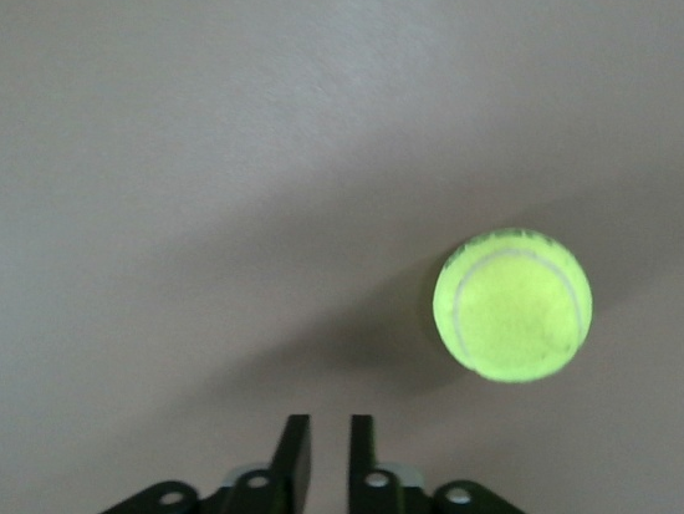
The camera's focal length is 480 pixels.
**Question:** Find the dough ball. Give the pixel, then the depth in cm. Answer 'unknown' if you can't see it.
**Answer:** unknown

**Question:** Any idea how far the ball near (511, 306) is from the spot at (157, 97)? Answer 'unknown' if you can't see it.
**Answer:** 17.1 cm

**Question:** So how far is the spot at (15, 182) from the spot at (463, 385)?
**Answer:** 22.8 cm

